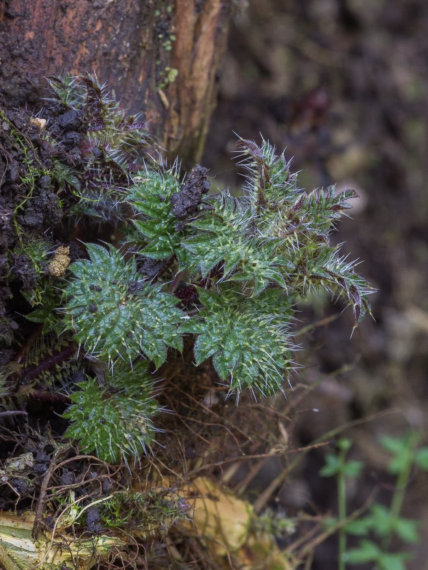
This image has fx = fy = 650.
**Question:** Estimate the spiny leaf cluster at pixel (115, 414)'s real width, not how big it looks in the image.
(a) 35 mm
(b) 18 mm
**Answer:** b

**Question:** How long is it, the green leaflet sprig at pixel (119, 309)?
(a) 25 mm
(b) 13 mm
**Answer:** a

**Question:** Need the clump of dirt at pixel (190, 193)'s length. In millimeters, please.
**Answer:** 11 mm.

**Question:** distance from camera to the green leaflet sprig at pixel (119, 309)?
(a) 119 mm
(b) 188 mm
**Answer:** a

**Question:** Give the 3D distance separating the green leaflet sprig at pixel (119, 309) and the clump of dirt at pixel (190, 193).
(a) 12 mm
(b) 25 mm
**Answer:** b

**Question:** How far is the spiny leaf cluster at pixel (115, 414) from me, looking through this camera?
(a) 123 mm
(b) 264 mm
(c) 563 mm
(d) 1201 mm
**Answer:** a

